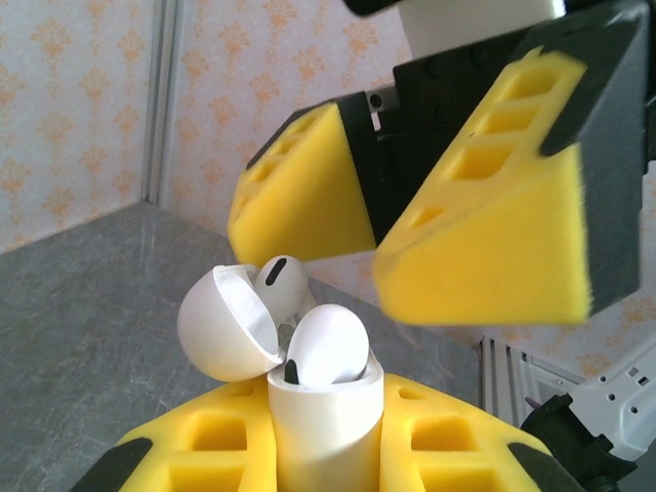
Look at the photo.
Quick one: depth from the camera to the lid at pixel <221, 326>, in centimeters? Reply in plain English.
Measured from the camera, the lid at pixel <221, 326> is 6.5 cm away.
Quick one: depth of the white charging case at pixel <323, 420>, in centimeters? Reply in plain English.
Measured from the camera, the white charging case at pixel <323, 420> is 6.4 cm away.
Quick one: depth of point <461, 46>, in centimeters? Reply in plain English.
Measured from the camera, point <461, 46> is 12.6 cm away.
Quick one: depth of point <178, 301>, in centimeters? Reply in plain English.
Measured from the camera, point <178, 301> is 58.8 cm away.
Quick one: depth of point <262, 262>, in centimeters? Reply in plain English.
Measured from the camera, point <262, 262> is 12.3 cm away.
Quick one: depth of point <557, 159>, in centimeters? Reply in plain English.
Measured from the camera, point <557, 159> is 6.3 cm away.
